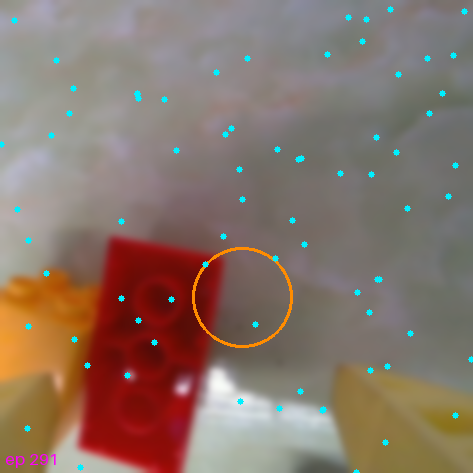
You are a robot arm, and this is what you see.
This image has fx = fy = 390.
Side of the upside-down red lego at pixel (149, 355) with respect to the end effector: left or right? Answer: Left.
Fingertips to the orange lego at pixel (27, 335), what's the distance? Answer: 4.6 cm.
